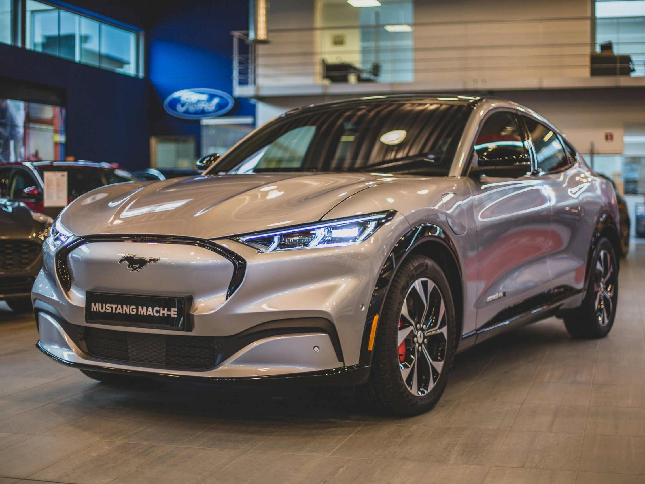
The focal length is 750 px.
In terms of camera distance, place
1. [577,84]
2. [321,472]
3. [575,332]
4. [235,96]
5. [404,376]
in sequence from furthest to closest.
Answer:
[235,96]
[577,84]
[575,332]
[404,376]
[321,472]

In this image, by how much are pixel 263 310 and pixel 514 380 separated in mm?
1977

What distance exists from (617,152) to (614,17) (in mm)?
3425

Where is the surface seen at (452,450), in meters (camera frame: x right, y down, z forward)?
(0.52, 0.83, 3.00)

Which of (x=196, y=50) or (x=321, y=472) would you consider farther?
(x=196, y=50)

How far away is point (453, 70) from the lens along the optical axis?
20086mm

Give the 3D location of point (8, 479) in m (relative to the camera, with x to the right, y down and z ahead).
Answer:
(-1.12, 0.85, 2.71)

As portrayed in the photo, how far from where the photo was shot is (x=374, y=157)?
4051 mm

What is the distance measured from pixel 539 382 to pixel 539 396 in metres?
0.34

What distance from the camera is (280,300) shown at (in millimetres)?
2886

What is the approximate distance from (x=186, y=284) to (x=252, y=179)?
881 millimetres

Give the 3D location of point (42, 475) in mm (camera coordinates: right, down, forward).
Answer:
(-1020, 850, 2757)

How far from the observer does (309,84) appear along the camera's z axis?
65.7 feet

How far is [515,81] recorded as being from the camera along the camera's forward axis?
1877cm

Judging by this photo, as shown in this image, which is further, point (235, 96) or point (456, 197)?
point (235, 96)

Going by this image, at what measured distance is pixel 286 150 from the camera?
4543mm

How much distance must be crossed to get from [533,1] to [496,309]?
58.6ft

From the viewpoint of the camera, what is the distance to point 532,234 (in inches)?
171

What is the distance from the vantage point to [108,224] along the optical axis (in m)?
3.20

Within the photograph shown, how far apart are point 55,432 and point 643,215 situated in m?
19.6

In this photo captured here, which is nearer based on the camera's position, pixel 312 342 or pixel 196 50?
pixel 312 342

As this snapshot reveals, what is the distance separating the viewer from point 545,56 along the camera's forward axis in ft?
64.1

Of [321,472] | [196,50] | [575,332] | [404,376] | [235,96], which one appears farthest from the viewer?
[196,50]
